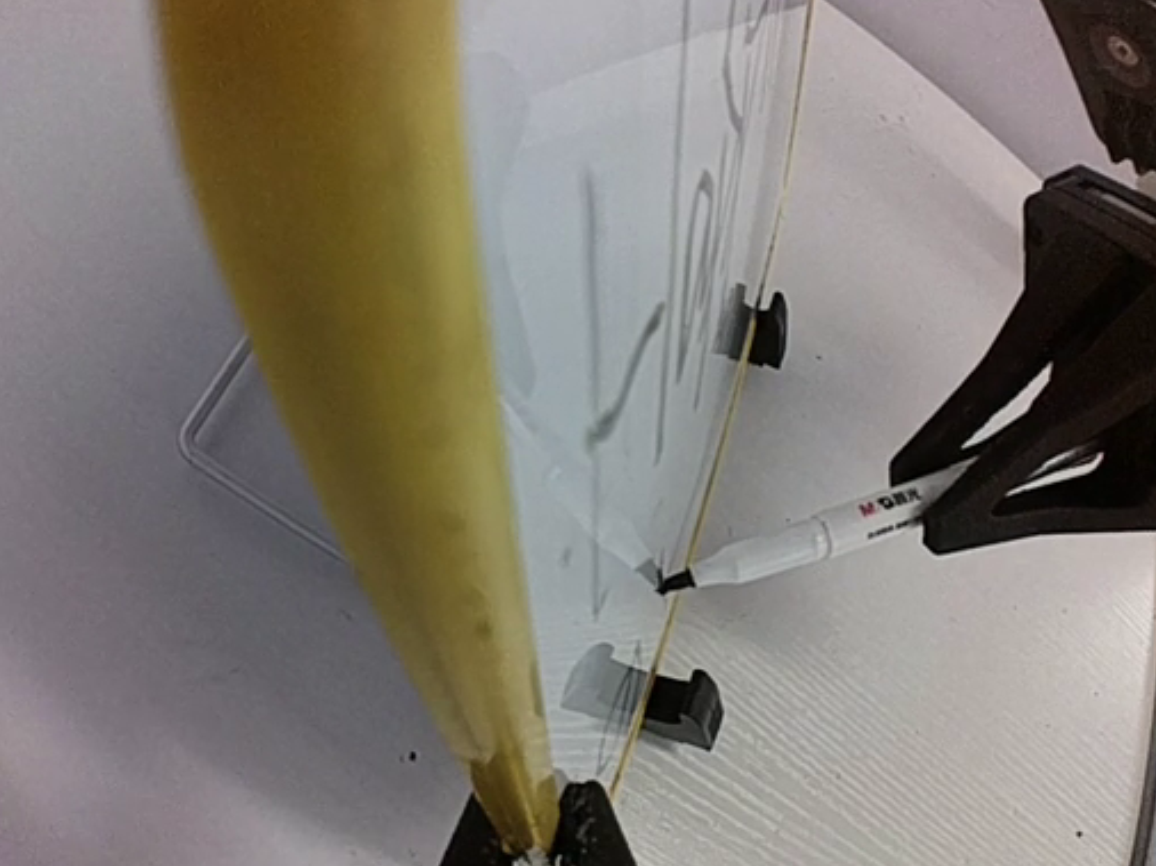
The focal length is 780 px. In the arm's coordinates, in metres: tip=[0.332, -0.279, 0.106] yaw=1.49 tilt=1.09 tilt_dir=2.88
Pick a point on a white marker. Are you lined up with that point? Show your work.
White marker: at (846, 528)
Going straight down, the gripper lands at: (410, 843)
Gap right in the picture ≈ 0.068 m
Gap up in the picture ≈ 0.056 m
Picture right, in the arm's axes = (cos(yaw), sin(yaw)) = (cos(1.49), sin(1.49)) = (0.081, 0.997)
Picture up, in the arm's axes = (-sin(yaw), cos(yaw)) = (-0.997, 0.081)
Move = gap right * picture right + gap up * picture up = 0.068 * (0.081, 0.997) + 0.056 * (-0.997, 0.081) = (-0.050, 0.072) m
Target = tip + move = (0.332, -0.279) + (-0.050, 0.072) = (0.282, -0.207) m
Distance to move = sqrt((-0.050)^2 + 0.072^2) = 0.088 m
Lined up (within 0.02 m)? 0.088 >= 0.02, so no
